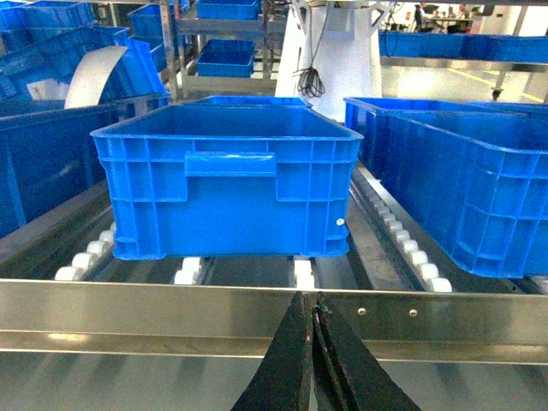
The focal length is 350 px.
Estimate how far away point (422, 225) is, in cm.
57.1
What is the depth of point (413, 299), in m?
0.372
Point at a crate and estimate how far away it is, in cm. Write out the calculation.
Location: (208, 180)
Edges: (108, 183), (349, 178)
Apparent size = √((349 - 108)² + (183 - 178)²) = 241 px
Real size ≈ 29.3 cm
Distance from the camera = focal length × real size / apparent size = 350 × 29.3 / 241 = 42.6 cm
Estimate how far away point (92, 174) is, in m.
0.697
